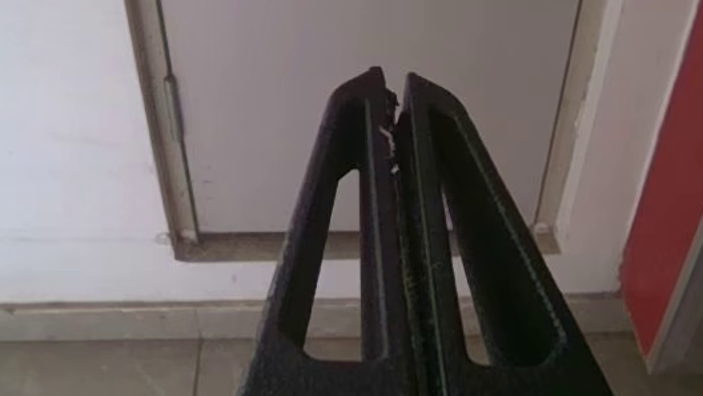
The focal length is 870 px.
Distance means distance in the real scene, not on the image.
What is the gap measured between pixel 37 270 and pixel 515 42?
0.78 metres

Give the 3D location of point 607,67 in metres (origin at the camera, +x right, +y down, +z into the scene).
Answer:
(0.313, -0.162, 1.060)

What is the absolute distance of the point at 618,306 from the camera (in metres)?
1.37

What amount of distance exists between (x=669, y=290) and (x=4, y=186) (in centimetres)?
89.2

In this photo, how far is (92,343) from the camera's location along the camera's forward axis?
4.552ft

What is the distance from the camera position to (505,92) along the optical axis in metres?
1.13

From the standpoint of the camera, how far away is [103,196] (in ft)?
3.93

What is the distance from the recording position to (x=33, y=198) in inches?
47.00

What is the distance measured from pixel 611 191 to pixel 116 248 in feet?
2.35

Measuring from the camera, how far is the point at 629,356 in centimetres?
137.7

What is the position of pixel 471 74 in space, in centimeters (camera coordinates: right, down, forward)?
(15.3, -16.1, 110.5)

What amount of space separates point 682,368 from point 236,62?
0.72m

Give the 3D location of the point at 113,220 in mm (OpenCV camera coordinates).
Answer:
(-343, 30, 1233)

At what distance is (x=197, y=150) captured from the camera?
117.9cm

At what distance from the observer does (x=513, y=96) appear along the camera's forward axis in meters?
1.13

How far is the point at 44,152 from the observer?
3.722 feet
